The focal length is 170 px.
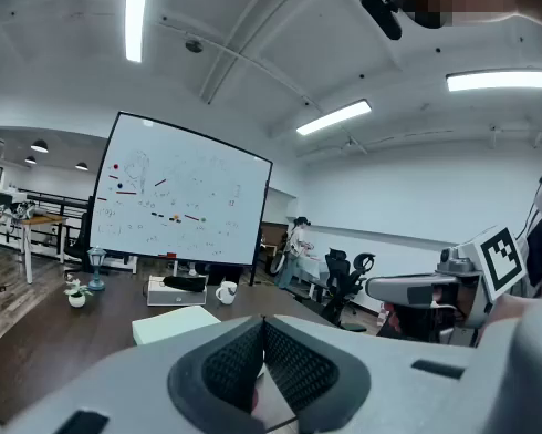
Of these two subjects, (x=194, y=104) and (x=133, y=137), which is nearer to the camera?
(x=133, y=137)

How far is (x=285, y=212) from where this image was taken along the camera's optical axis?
4.527 meters

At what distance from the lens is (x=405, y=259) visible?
91.26 inches

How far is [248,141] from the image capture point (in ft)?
11.428

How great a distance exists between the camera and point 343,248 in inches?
128.30

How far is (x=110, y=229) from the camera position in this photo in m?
0.766

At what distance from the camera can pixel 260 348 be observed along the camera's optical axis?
8.8cm

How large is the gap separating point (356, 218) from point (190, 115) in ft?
12.369

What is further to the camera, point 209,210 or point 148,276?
point 148,276

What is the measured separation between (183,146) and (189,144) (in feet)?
0.160

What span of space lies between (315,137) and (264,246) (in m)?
2.974

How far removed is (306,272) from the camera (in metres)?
3.127

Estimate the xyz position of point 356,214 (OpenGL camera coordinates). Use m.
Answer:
(1.696, 0.075, -3.144)

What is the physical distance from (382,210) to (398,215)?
311 mm

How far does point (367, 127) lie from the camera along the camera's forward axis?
2.714 metres

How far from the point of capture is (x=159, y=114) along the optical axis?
8.059ft

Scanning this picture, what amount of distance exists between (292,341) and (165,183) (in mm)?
1162

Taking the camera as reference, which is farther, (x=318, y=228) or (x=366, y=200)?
(x=318, y=228)

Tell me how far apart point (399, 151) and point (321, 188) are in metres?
1.850

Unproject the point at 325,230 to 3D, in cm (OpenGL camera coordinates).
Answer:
(124.1, -30.1, -369.5)

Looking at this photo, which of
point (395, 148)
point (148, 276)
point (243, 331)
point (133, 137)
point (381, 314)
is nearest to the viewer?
point (243, 331)

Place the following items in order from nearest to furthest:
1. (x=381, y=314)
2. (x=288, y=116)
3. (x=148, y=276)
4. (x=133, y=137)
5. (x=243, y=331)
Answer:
(x=243, y=331)
(x=133, y=137)
(x=381, y=314)
(x=148, y=276)
(x=288, y=116)

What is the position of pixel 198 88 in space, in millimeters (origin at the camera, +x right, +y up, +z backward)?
(-1348, 2543, -2677)
